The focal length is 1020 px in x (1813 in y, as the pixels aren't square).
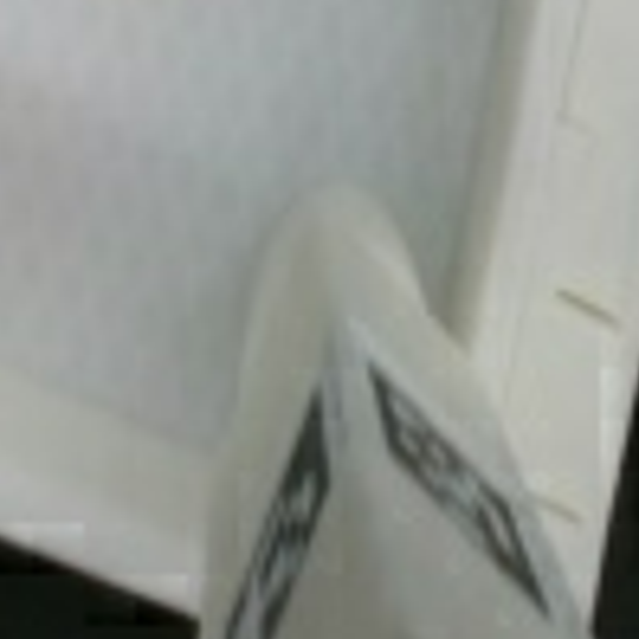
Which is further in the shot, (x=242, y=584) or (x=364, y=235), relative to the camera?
(x=364, y=235)

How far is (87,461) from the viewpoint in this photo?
0.581 feet

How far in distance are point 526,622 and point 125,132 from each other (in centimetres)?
11.2

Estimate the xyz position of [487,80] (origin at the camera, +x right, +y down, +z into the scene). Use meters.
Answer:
(0.031, -0.025, 0.184)

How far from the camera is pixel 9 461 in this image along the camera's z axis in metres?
0.17

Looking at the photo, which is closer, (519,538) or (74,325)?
(519,538)

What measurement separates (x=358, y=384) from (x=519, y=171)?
6.3cm

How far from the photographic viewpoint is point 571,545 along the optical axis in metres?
0.17

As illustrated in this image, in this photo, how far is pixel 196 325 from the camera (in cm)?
19.1

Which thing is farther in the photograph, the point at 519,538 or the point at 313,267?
the point at 313,267

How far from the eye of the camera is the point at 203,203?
0.615 ft

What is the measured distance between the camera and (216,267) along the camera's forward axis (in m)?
0.19

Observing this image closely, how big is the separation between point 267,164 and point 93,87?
0.103 feet

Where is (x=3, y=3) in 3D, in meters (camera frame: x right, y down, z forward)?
(-0.055, -0.031, 0.181)

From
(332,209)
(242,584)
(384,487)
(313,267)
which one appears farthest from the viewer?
(332,209)

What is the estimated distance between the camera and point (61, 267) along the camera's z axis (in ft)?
0.62

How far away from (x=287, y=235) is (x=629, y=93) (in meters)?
0.06

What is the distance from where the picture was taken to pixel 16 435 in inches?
6.91

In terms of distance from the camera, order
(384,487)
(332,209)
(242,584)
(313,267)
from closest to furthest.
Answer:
1. (384,487)
2. (242,584)
3. (313,267)
4. (332,209)

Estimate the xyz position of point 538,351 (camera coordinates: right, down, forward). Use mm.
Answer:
(36, 3, 166)

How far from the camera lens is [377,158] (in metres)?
0.19

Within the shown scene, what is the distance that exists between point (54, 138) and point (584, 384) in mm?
96
